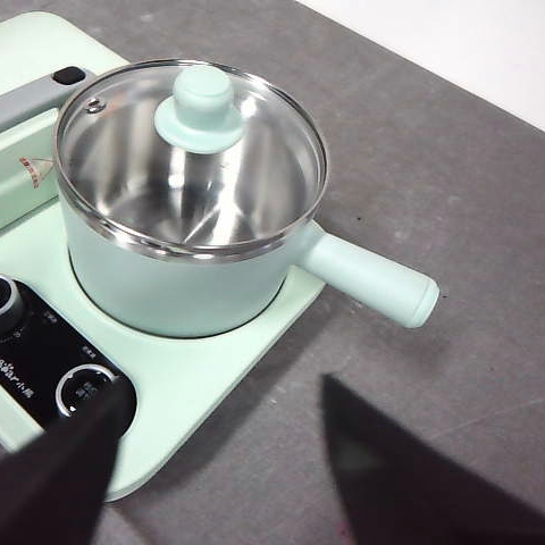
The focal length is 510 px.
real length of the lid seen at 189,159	15.0 centimetres
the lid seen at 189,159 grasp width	10.2 centimetres
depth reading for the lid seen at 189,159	27.8 centimetres
